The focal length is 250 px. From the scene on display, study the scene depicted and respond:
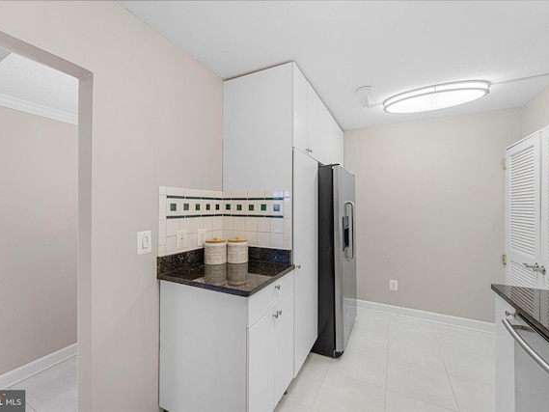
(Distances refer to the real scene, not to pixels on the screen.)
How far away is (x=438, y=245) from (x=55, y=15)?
3.56m

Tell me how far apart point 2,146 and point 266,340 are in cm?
230

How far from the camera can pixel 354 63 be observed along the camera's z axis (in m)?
1.85

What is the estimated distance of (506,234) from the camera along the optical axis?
2.63 meters

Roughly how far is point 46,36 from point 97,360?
55.6 inches

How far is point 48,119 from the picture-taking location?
2.06 meters

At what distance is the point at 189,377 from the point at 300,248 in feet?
3.36

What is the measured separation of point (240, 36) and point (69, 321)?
8.89 feet

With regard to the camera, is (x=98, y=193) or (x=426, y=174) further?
(x=426, y=174)

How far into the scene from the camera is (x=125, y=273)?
1.28m

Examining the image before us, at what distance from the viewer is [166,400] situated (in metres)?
1.45

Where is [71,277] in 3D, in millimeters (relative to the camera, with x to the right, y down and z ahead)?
(-1828, 644, 2235)

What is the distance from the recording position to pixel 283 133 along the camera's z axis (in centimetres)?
176

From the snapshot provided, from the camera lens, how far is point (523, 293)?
3.66 ft

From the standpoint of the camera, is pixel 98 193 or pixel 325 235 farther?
pixel 325 235

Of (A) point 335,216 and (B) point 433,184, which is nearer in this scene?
(A) point 335,216

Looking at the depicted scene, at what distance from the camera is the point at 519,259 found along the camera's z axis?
234 cm

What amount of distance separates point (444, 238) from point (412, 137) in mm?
1208

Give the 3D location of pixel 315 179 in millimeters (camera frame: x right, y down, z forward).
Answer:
(339, -220, 2160)

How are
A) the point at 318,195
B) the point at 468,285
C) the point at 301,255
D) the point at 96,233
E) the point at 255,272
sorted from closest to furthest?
1. the point at 96,233
2. the point at 255,272
3. the point at 301,255
4. the point at 318,195
5. the point at 468,285

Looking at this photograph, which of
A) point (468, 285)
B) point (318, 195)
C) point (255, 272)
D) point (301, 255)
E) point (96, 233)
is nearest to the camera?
point (96, 233)

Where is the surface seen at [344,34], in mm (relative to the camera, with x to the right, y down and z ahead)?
(418, -1026, 1531)

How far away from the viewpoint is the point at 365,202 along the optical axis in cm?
326
